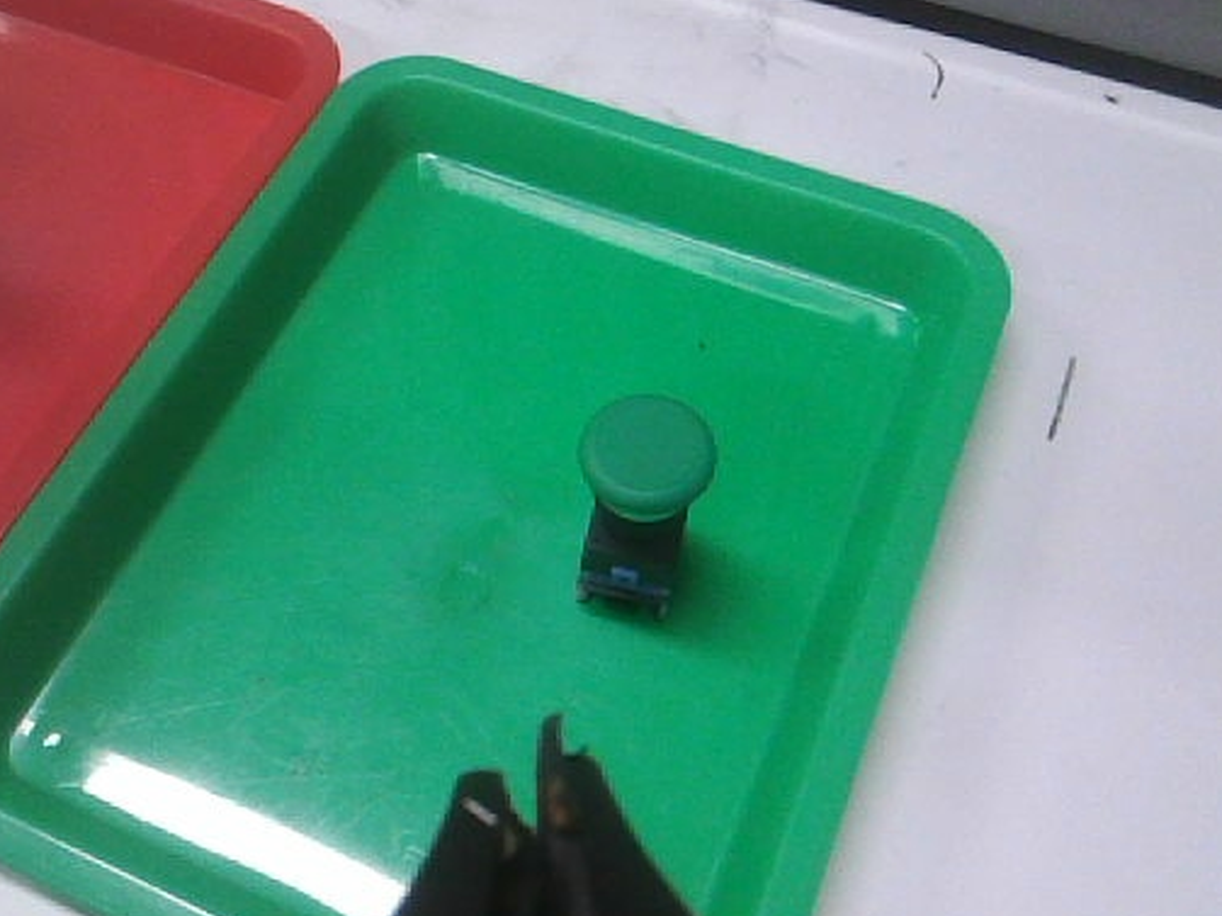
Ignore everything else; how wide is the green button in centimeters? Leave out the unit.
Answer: 3.7
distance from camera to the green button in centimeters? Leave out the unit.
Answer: 32.7
